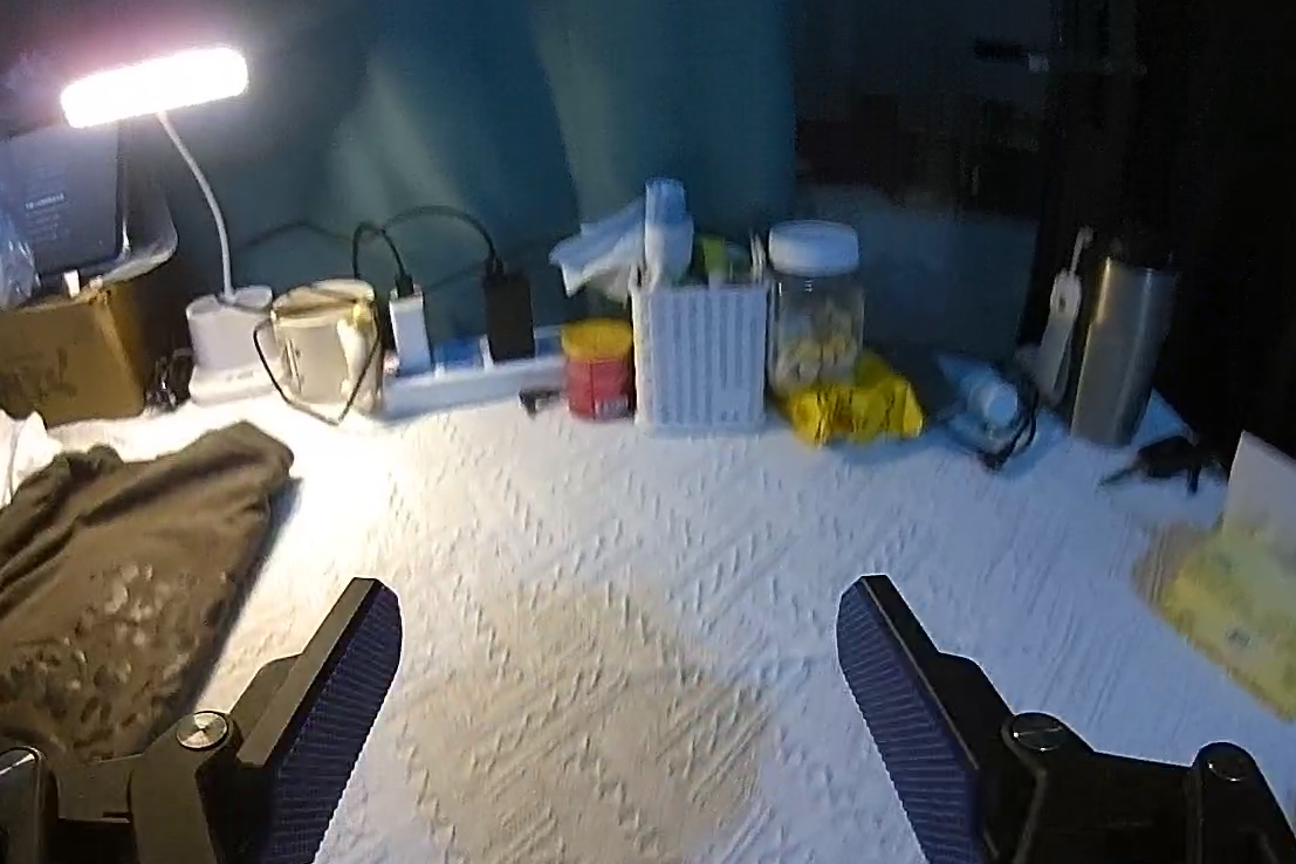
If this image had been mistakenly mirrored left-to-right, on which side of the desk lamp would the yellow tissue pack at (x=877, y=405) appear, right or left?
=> left
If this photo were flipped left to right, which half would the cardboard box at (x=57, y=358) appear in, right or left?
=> right
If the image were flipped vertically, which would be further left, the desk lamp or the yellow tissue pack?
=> the desk lamp
